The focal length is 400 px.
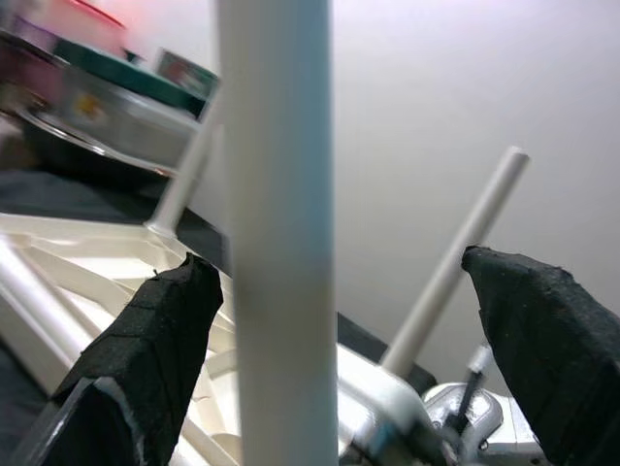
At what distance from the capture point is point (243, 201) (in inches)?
3.59

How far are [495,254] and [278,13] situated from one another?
74mm

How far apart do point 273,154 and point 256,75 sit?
0.017 meters

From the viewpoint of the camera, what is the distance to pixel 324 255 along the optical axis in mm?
94

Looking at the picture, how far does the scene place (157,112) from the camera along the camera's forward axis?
2.447ft

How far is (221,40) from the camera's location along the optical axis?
0.285ft

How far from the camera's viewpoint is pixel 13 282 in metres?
0.348

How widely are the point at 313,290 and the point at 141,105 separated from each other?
0.745m

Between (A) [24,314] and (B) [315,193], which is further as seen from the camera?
(A) [24,314]

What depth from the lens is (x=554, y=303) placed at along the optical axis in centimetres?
7.1

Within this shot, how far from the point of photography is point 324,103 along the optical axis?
89mm

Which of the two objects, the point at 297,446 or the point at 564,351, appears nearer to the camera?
the point at 564,351

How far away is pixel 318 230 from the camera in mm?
92

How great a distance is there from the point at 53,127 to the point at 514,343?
781 millimetres

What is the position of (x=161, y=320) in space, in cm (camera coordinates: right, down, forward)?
(-2.7, 1.6, 7.1)

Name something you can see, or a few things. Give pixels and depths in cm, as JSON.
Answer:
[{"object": "leg", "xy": [277, 243], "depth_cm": 9.0}]

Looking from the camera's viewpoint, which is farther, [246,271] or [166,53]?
[166,53]

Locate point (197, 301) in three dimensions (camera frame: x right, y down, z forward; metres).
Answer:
(-0.024, 0.015, 0.085)
